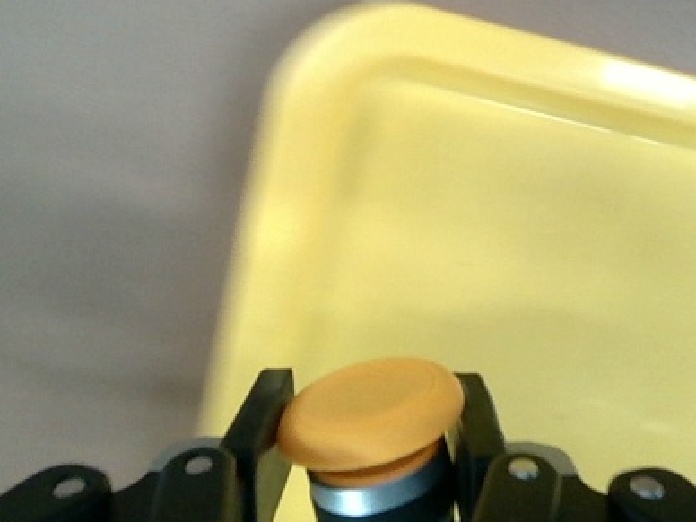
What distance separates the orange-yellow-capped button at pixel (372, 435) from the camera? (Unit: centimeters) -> 12.9cm
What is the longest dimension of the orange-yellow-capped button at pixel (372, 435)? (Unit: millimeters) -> 37mm
